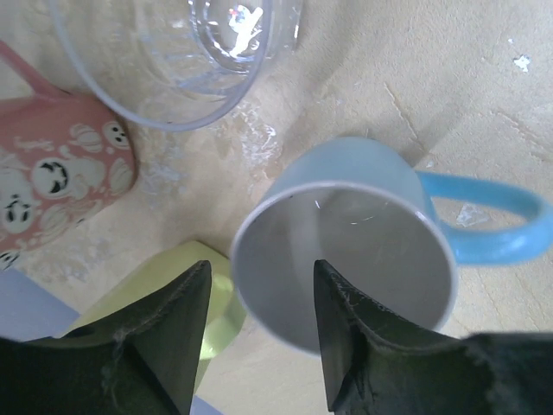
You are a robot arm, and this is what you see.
### How far away from the viewer does the pink patterned mug at 60,181 sit (cm)? A rough figure will do. Format: JSON
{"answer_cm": 19}

### Is the distance from the camera to the pale green cup at 222,321 smaller than the distance from the camera to the light blue mug at 346,234? Format: JSON
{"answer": true}

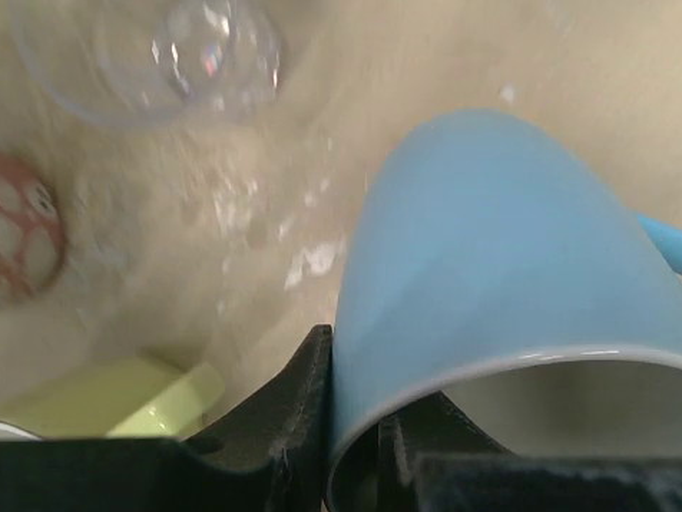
### How far away from the viewer does the light blue handled mug at 500,270 sit (cm)? A rough figure will do. Format: JSON
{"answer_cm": 9}

### Is the distance from the camera to pixel 658,332 smaller than the distance from the camera to pixel 62,390? Format: JSON
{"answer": true}

